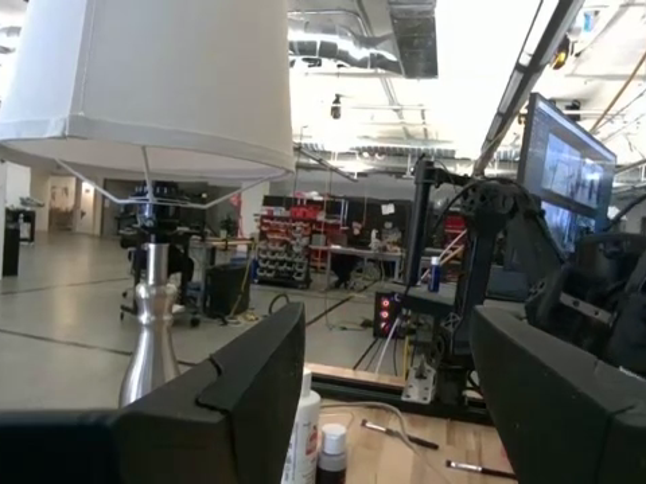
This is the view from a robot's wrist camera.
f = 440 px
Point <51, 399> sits 249.0 cm from the camera.
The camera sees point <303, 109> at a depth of 549.5 cm.
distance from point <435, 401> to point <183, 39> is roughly 70.2 cm
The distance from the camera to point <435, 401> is 78.6 cm.
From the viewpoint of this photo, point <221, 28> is 38.5 cm away.
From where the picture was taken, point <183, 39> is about 36.6 cm away.
